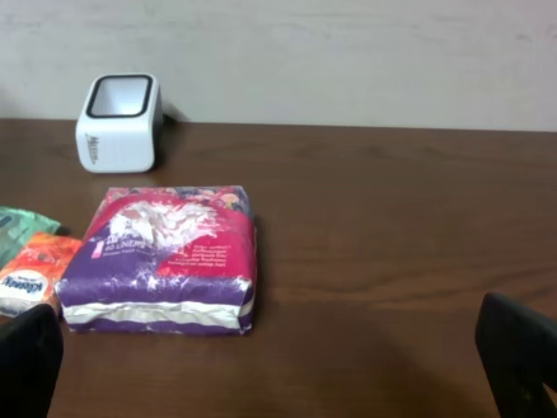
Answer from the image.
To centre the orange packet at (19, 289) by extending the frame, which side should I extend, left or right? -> left
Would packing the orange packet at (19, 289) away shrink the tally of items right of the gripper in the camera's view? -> no
